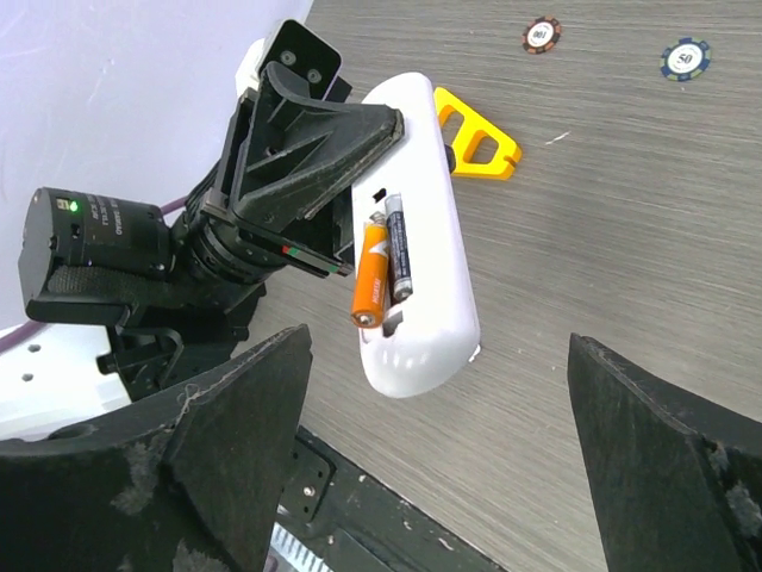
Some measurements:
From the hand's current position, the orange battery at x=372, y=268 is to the left.
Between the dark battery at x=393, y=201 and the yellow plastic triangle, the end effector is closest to the dark battery.
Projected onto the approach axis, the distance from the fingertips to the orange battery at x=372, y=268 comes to 3 cm.
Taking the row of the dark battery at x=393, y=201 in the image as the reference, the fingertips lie below it.
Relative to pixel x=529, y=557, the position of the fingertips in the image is higher.
